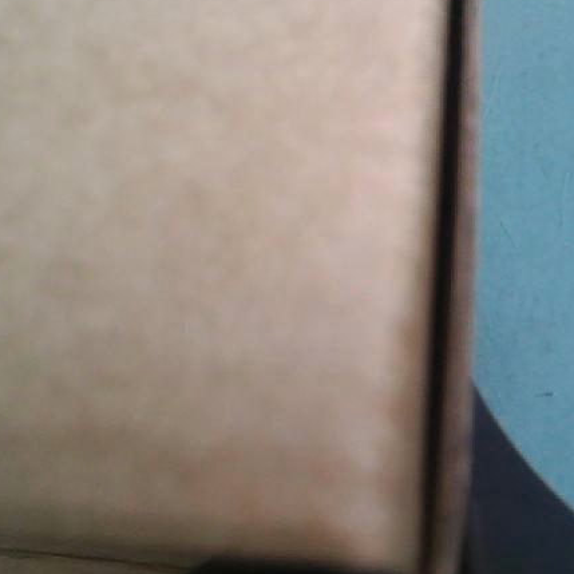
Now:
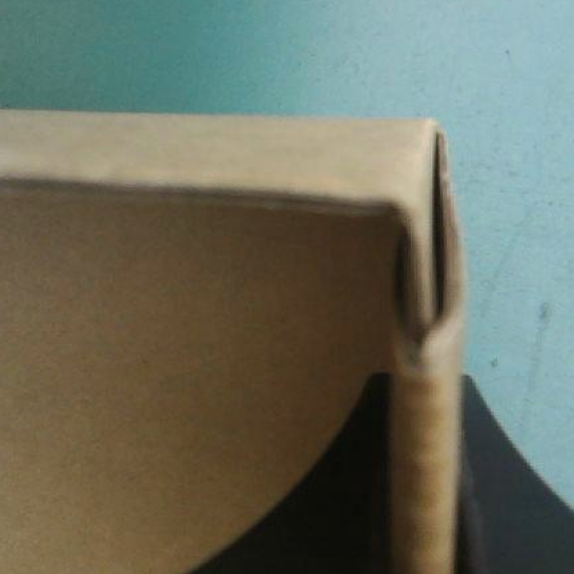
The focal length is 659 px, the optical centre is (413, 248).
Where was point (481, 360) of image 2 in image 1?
out of view
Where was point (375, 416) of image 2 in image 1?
on the gripper
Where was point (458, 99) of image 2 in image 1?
[570, 4]
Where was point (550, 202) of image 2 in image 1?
out of view
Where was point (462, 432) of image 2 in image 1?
on the gripper
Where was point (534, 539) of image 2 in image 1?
on the gripper
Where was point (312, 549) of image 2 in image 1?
on the gripper
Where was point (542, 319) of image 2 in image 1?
out of view
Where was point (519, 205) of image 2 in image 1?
out of view
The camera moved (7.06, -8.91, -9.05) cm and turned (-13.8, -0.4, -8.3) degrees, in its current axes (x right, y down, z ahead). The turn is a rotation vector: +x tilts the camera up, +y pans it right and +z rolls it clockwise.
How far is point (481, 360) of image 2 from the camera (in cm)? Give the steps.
Match in image 1: out of view, so can't triangulate
Depth ≈ 34.4 cm
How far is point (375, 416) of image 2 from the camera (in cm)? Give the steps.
Match in image 1: it moves with the camera, so can't triangulate
Depth ≈ 10.0 cm
